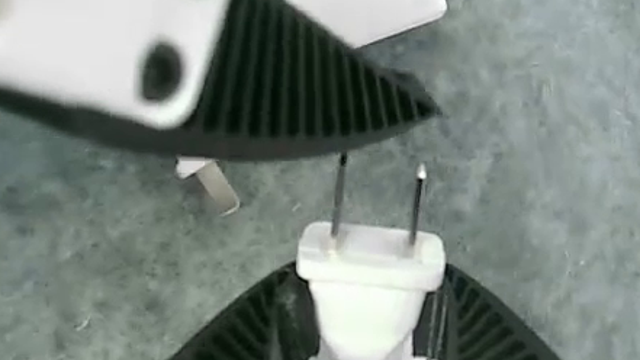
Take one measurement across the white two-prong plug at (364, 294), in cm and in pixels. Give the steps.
Physical size ≈ 2.5 cm
Edges: (297, 263), (419, 319)
Size in the image = sqrt((419 - 297)^2 + (319 - 263)^2) = 134 px
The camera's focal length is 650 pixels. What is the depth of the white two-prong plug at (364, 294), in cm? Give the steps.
Depth = focal length * physical size / size in the image = 650 * 2.5 / 134 = 12.1 cm
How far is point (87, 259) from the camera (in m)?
0.19
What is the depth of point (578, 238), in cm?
24.3
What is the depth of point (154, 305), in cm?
20.0
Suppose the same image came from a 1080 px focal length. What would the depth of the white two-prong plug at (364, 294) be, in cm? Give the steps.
Depth = focal length * physical size / size in the image = 1080 * 2.5 / 134 = 20.1 cm
